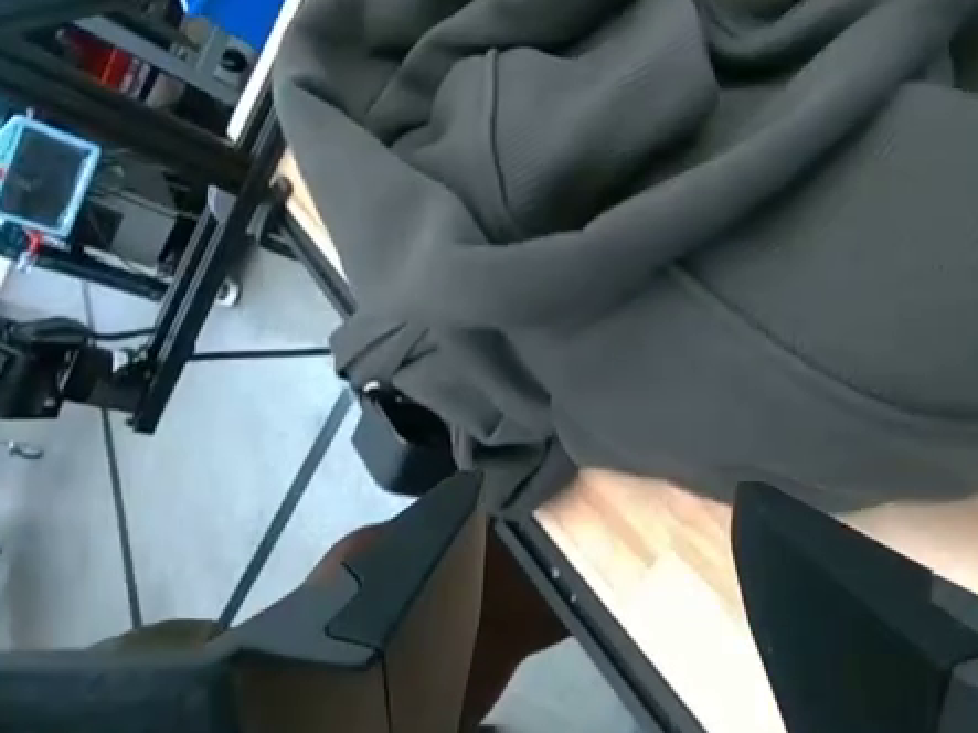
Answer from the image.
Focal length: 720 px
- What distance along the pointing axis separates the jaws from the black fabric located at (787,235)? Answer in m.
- Roughly 0.070m.
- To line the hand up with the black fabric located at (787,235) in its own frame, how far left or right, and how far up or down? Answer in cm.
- Shift 4.5cm right and 3.0cm up.
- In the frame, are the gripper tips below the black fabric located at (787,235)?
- Yes.
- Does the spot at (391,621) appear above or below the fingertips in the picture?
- The spot at (391,621) appears below the fingertips in the picture.
